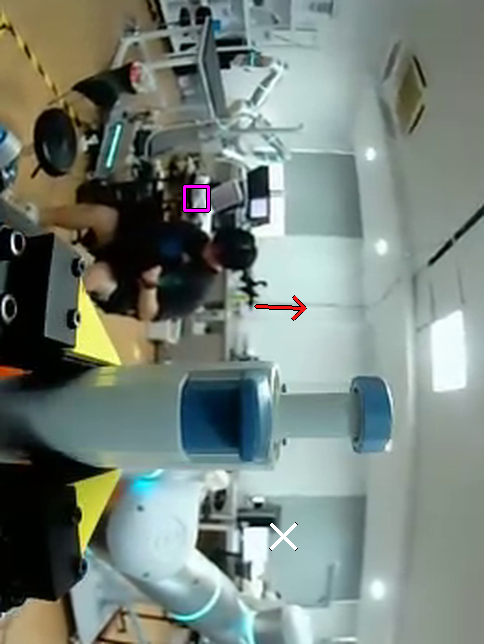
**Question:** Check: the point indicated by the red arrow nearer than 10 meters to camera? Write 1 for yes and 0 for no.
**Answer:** 1

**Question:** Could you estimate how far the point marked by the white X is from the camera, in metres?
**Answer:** approximately 4.93 meters

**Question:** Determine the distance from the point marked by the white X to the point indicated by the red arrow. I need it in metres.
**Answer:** approximately 3.25 meters

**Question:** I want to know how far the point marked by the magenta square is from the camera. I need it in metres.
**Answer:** approximately 2.27 meters

